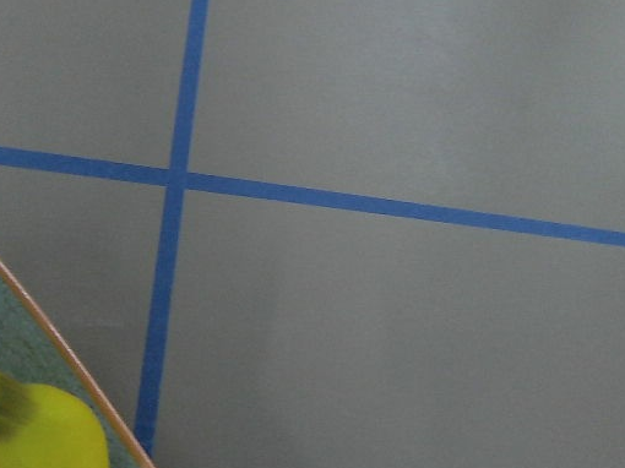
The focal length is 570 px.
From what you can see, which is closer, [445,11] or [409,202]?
[409,202]

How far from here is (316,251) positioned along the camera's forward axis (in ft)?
1.061

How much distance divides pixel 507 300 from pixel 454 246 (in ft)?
0.152

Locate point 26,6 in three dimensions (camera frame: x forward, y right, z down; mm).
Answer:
(315, -161, -128)

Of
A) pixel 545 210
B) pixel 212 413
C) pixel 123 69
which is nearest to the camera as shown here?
pixel 212 413

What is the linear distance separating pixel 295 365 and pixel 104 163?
0.490ft

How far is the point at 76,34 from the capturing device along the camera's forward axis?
318mm

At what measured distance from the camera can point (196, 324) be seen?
0.963 feet

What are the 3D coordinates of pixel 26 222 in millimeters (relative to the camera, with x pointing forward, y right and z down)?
(284, -145, -6)

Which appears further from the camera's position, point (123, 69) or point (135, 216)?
point (123, 69)

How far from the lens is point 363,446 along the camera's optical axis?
0.987 ft

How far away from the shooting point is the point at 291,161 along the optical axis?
1.097 ft

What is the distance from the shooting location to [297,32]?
36.0 centimetres

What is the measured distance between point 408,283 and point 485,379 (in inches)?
2.77

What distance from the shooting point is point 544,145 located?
39.1cm

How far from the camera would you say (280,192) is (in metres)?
0.327

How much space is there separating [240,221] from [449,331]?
136mm

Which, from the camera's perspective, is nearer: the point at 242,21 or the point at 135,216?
the point at 135,216

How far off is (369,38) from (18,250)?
24.8 cm

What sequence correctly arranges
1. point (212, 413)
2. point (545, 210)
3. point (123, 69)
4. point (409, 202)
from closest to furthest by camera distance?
point (212, 413) → point (123, 69) → point (409, 202) → point (545, 210)

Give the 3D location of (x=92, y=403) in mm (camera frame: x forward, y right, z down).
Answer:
(216, -84, 65)

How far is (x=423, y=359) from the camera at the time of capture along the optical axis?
1.062 feet

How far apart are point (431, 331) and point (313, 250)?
0.273ft
